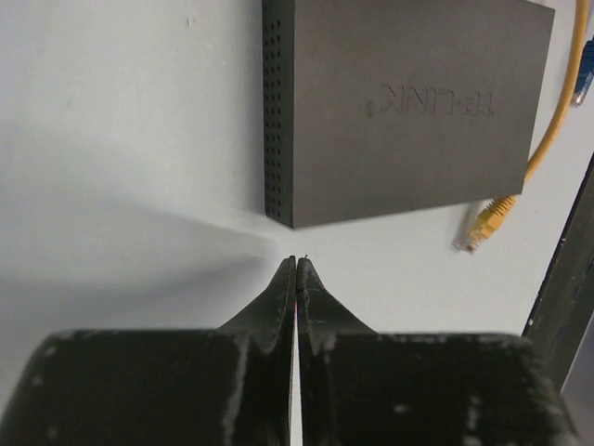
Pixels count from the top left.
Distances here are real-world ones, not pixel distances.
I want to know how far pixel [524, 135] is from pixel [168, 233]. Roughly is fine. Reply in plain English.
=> The distance from pixel [524, 135] to pixel [168, 233] is 196 mm.
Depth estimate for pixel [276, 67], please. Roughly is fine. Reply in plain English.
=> Relative to the camera, pixel [276, 67] sits at a depth of 135 mm.
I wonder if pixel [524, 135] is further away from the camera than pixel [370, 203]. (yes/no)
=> Yes.
